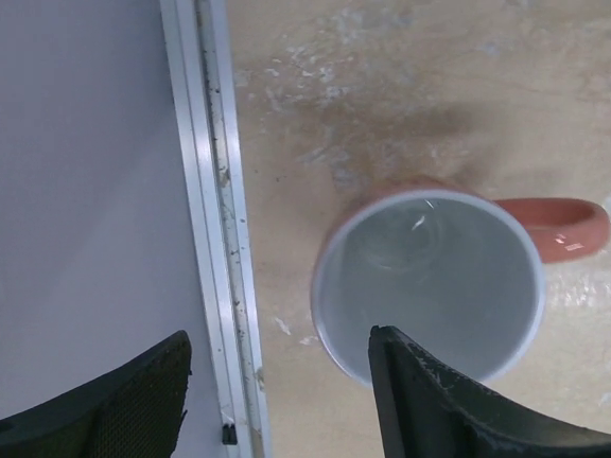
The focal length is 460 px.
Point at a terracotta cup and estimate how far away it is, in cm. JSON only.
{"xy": [434, 253], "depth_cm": 25.0}
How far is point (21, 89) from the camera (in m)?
0.163
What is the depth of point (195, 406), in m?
0.290
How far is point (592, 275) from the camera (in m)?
0.256
